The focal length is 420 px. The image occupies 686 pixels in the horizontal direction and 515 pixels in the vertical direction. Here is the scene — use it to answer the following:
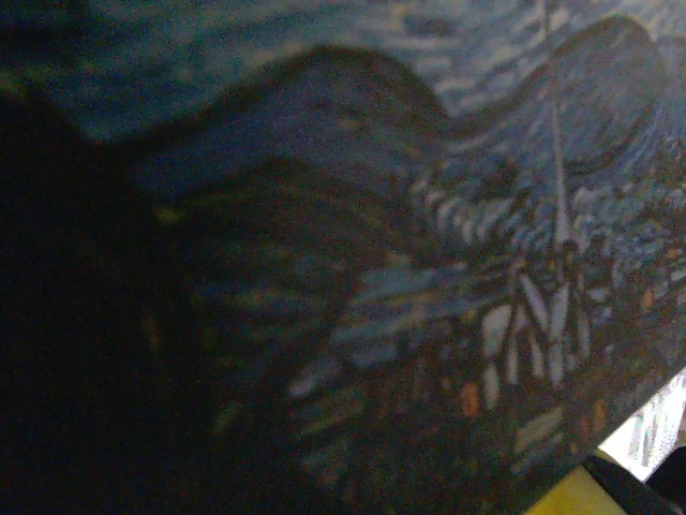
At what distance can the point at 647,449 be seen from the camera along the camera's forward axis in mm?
400
